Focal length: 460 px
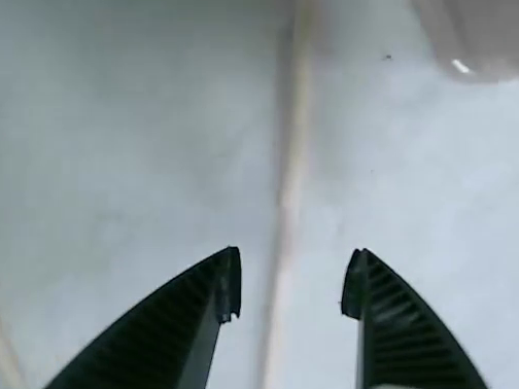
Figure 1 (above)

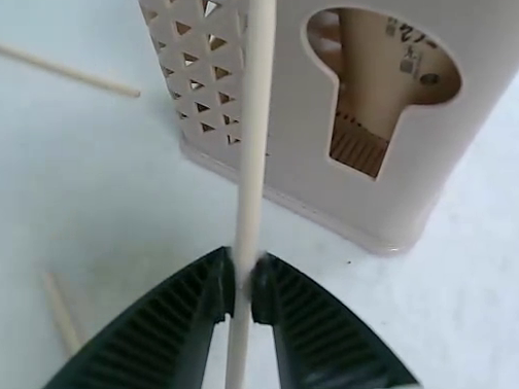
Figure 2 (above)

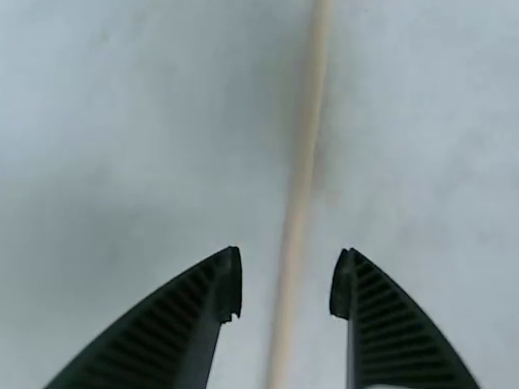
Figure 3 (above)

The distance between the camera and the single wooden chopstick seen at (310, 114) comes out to 16.5cm.
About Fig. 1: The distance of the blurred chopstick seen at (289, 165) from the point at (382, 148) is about 2.8cm.
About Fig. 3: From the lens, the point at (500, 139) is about 16.8cm away.
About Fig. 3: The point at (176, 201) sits 16.7cm from the camera.
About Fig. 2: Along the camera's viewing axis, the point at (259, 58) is 11.6cm out.
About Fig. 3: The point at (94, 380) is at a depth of 8.6cm.
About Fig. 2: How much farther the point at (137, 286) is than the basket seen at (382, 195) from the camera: 3.3cm.
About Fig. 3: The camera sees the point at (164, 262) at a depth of 16.8cm.
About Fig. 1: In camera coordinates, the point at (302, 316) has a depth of 15.8cm.
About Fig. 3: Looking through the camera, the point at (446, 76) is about 16.6cm away.
